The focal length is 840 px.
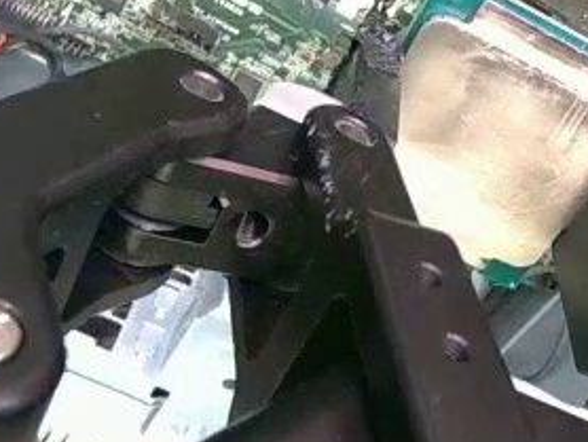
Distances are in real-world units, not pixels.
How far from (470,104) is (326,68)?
19.6cm

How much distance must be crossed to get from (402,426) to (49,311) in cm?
3.0

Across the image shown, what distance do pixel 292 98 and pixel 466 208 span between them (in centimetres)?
3.7

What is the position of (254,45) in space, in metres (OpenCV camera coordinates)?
(-0.014, -0.067, 0.325)

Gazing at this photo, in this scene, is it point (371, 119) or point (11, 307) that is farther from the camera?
point (371, 119)

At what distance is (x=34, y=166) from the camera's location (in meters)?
0.083

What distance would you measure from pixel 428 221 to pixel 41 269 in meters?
0.090

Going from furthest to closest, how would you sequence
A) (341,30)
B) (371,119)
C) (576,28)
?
(341,30) → (576,28) → (371,119)

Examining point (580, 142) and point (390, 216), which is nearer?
point (390, 216)

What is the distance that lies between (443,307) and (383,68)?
6.3cm

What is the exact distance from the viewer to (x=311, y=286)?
0.098 meters

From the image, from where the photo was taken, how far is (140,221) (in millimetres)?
104

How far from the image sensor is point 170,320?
35.1 centimetres

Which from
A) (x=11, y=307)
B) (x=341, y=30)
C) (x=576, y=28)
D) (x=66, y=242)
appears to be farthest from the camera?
(x=341, y=30)

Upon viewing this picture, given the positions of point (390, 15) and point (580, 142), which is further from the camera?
point (390, 15)

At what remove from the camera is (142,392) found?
1.093 ft

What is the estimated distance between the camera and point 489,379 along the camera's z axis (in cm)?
7.6

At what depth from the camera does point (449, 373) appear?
7.4 centimetres

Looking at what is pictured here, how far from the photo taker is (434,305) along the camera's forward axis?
3.22 inches

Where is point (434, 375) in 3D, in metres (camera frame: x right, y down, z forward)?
(0.012, 0.014, 0.073)

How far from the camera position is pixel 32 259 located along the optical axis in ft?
0.242

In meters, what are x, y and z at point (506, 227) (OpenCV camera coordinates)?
(0.038, 0.001, 0.146)

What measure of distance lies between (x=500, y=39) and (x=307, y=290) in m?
0.061
